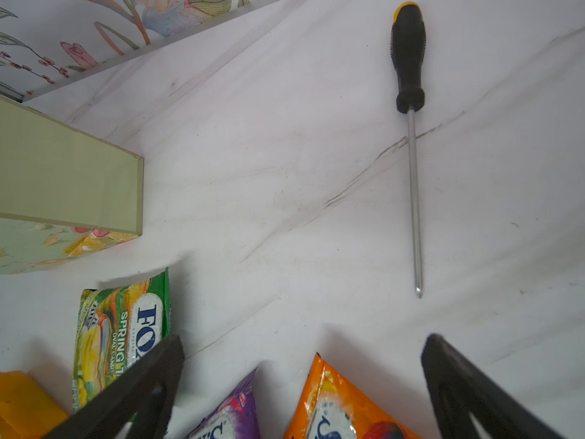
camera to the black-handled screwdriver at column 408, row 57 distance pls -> 20.8cm
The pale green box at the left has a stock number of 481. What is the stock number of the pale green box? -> 481
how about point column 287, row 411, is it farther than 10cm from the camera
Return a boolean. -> True
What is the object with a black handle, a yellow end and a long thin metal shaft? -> A screwdriver
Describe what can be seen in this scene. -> A white surface with grey marble-like veins holds a hand tool with a dark handle and several colourful packets near the bottom edge. A pale green box sits at the left, and a floral pattern shows in the top left corner. Two dark, blurry gripper fingers reach in from the bottom.
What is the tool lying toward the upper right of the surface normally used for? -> Turning screws
